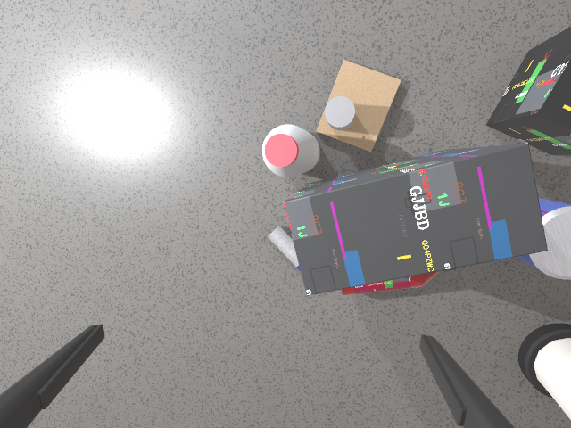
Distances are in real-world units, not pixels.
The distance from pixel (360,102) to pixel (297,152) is 14.6 cm.
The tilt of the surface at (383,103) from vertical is 90 degrees.
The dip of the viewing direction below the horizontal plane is 77 degrees.
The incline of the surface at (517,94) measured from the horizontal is 90 degrees.
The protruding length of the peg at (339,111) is 5.1 cm.
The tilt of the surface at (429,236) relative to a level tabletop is 0 degrees.
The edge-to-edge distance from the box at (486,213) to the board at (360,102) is 1.8 cm.
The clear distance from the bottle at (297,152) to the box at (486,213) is 1.4 cm.
